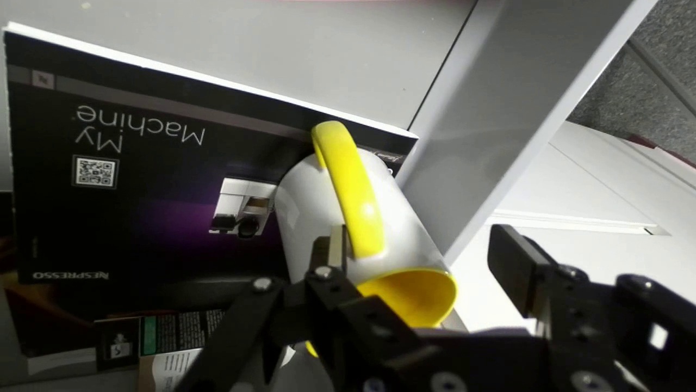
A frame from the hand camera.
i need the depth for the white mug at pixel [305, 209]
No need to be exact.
roughly 21 cm

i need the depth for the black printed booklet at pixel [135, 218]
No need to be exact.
roughly 21 cm

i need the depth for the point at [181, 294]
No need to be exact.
roughly 27 cm

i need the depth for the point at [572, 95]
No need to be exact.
roughly 18 cm

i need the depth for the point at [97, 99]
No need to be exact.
roughly 17 cm

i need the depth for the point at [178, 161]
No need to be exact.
roughly 20 cm

